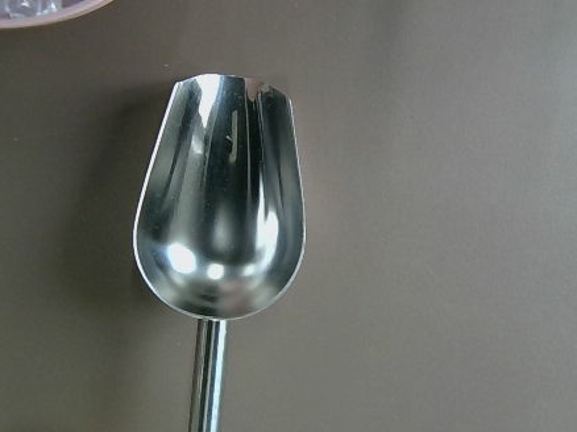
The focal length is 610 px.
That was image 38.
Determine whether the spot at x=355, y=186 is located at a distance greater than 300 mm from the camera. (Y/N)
Y

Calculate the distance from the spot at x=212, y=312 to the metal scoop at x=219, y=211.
Roughly 62 mm in a straight line.

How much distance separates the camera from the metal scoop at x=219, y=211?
Looks like 370 mm.

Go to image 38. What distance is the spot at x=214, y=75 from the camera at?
I'd estimate 373 mm.

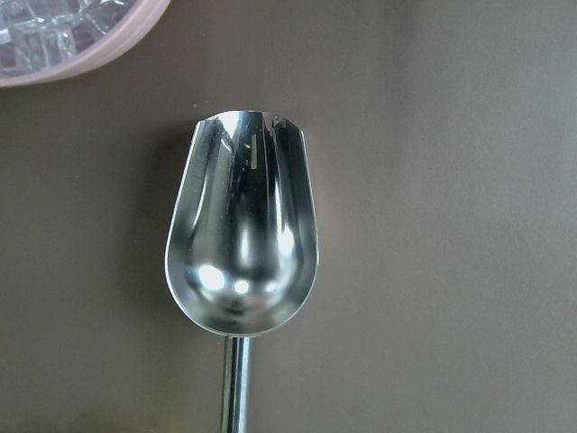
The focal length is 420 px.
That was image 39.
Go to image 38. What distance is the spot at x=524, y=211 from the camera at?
Roughly 417 mm.

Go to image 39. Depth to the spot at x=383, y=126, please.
It's 291 mm away.

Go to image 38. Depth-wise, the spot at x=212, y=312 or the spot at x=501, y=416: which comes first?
Pretty sure it's the spot at x=212, y=312.

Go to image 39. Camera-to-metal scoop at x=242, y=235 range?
Close to 283 mm.

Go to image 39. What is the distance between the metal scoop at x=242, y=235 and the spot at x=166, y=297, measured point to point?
That's roughly 82 mm.

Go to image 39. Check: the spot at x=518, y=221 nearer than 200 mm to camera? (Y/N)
N

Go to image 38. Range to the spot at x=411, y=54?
Roughly 396 mm.

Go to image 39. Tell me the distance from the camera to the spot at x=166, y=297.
It's about 313 mm away.

